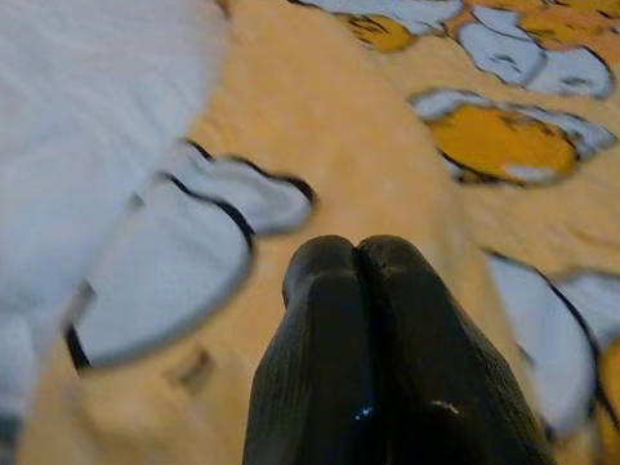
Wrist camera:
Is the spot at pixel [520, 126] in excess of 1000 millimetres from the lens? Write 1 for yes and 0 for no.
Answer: 0
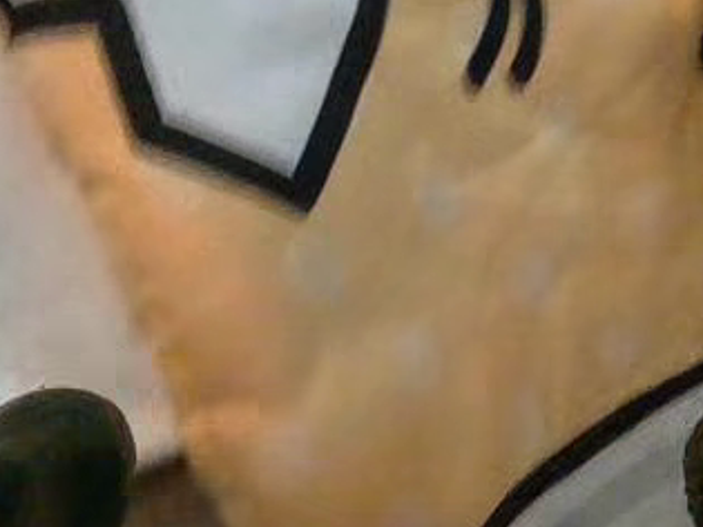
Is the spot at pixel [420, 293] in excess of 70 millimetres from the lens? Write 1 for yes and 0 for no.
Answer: 1
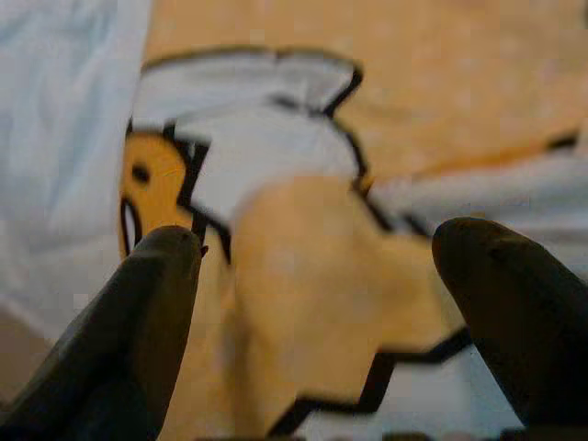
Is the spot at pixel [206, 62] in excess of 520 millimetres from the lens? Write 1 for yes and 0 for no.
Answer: 0
